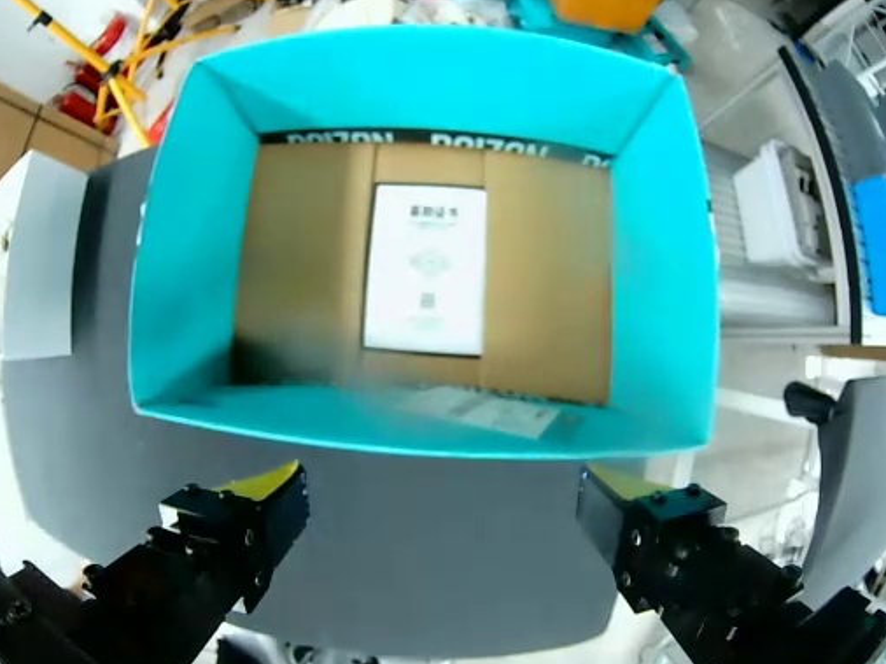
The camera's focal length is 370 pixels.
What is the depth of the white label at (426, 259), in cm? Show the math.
Real size ~ 16.5 cm
Opposite edges: (422, 353), (430, 185)
Size in pixels = sqrt((430 - 422)**2 + (353 - 185)**2) = 168 px
Distance from the camera = focal length * real size / size in pixels = 370 * 16.5 / 168 = 36.3 cm
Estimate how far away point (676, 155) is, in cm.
22.6
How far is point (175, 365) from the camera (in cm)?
24.1
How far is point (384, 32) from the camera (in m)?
0.20
